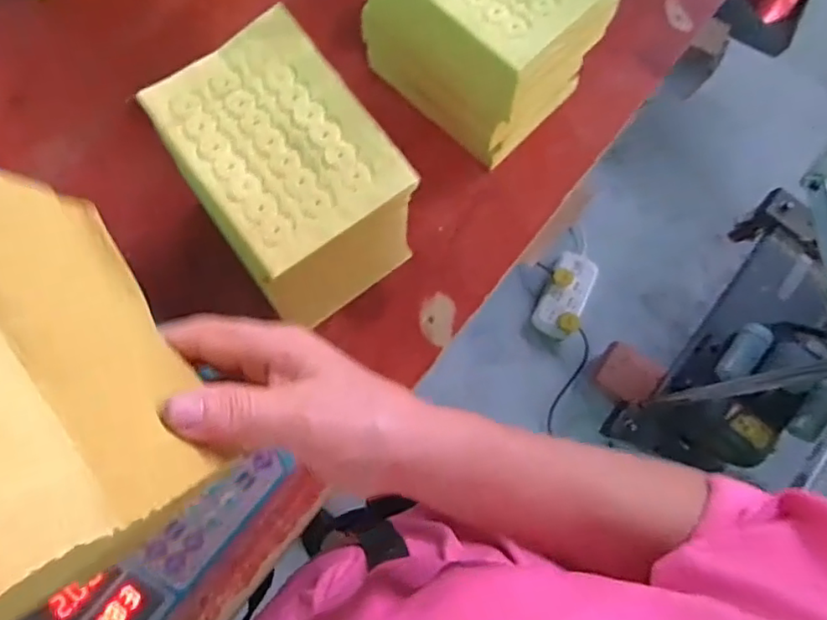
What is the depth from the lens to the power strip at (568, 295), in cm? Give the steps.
Edges: (584, 254), (548, 338)
True size across the view ≈ 21.9 cm
Size in the image = √((584 - 548)² + (338 - 254)²) = 91 px
Focal length ≈ 580 px
Depth = focal length × true size / size in the image = 580 × 21.9 / 91 = 139.6 cm
